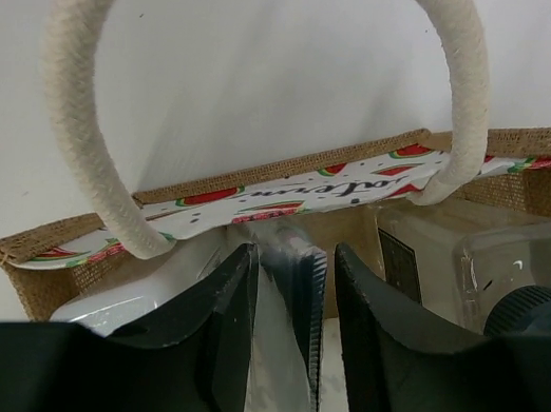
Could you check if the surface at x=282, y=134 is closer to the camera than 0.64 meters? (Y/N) Y
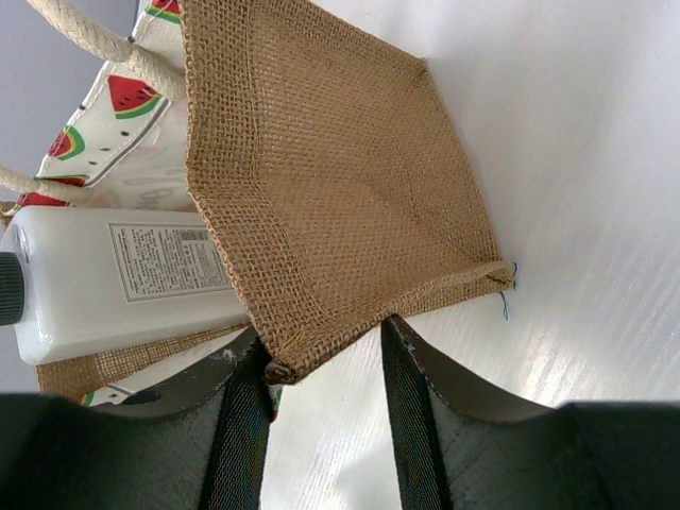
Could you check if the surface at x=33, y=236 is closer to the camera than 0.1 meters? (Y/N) N
